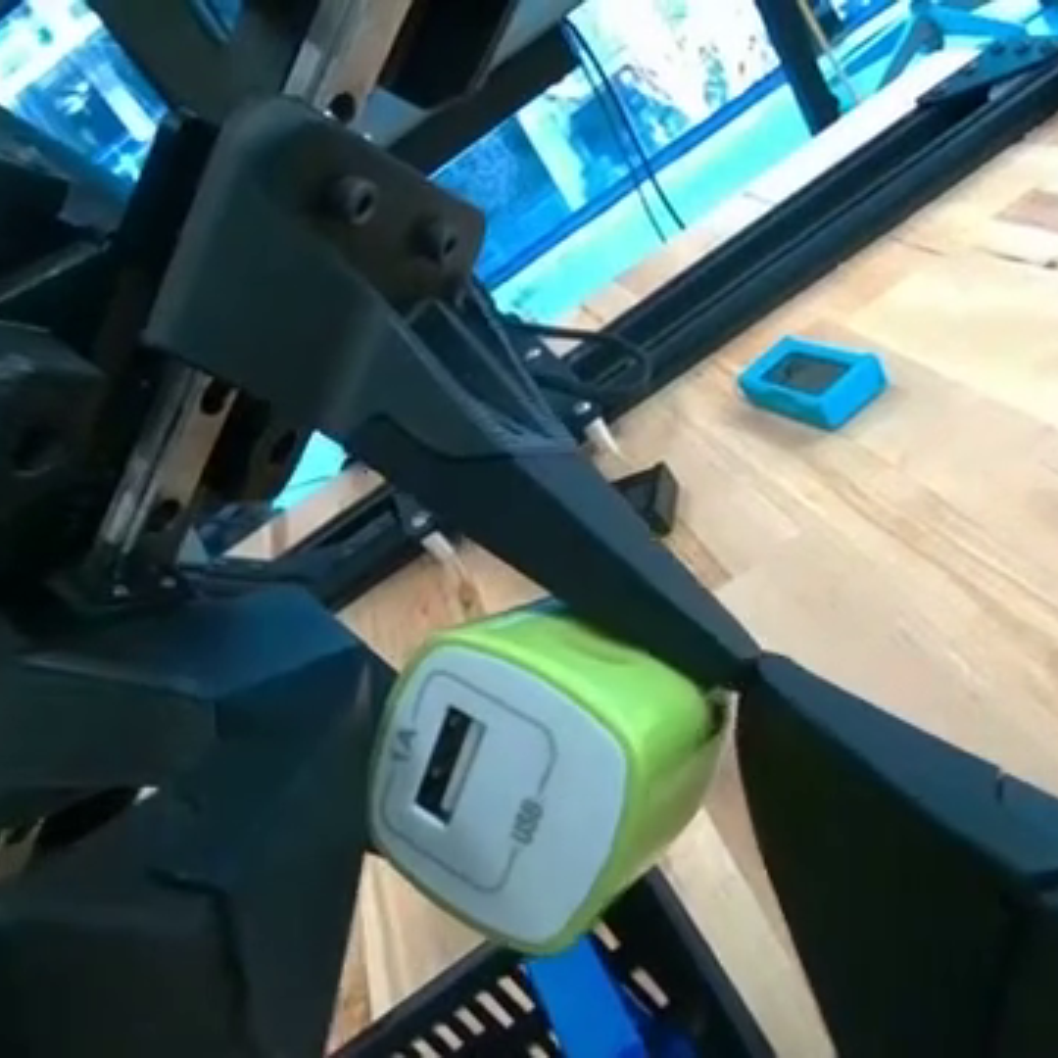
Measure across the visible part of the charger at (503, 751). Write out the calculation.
Physical size ≈ 3.0 cm
Endpoints: (399, 682), (658, 855)
Apparent size = √((658 − 399)² + (855 − 682)²) = 311 px
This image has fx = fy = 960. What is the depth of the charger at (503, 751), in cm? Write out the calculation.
Depth = focal length × physical size ÷ apparent size = 960 × 3.0 ÷ 311 = 9.3 cm
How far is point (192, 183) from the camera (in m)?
0.110
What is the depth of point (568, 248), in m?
3.137
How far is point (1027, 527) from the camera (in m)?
0.308
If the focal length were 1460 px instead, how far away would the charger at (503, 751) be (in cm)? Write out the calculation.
Depth = focal length × physical size ÷ apparent size = 1460 × 3.0 ÷ 311 = 14.1 cm
